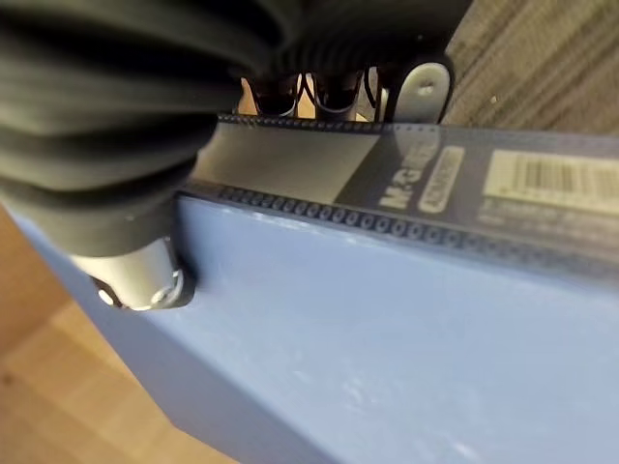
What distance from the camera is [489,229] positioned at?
0.056 meters

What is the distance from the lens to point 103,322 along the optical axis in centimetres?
14.0

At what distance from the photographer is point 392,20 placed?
0.064 metres

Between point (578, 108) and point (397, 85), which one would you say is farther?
point (578, 108)

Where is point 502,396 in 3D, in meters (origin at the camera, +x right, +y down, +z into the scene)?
(0.055, 0.042, 0.080)

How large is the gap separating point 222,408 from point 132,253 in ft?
0.378

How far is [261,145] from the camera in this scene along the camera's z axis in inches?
3.27

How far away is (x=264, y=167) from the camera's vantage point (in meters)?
0.075

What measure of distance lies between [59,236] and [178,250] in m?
0.027

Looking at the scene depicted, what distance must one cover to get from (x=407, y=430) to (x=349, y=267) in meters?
0.067

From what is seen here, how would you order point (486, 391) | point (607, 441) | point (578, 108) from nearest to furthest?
point (607, 441)
point (486, 391)
point (578, 108)

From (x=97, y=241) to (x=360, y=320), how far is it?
0.204ft

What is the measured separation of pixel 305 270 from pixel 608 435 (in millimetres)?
70

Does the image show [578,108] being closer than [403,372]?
No

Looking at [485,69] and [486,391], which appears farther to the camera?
[485,69]

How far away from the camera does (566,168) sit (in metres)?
0.062

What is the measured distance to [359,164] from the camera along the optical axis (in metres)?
0.068

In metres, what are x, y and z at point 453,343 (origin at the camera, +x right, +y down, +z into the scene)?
(0.039, 0.026, 0.075)

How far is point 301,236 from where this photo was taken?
0.061 metres

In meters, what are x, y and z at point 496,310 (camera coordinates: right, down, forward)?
(0.044, 0.015, 0.066)

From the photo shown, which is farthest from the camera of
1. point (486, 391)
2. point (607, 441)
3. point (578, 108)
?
point (578, 108)

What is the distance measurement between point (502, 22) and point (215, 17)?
63.2 centimetres

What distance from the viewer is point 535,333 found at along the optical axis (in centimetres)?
6.5
